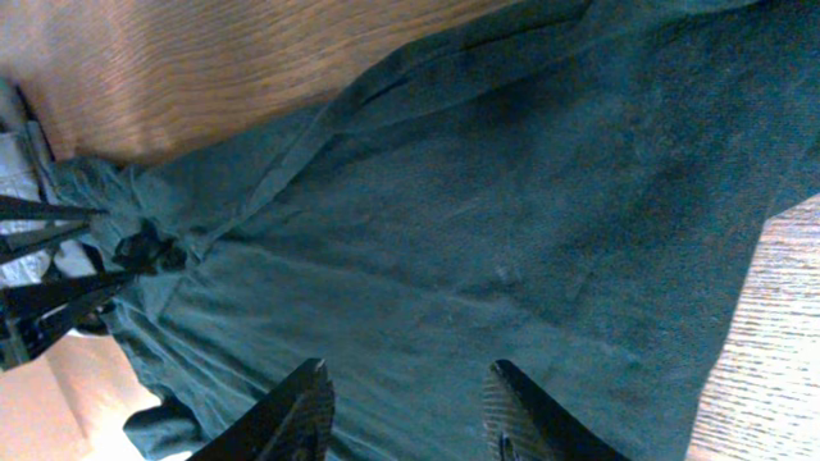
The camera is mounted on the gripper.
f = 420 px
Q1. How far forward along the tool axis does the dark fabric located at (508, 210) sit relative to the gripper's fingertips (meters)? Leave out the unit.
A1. 0.073

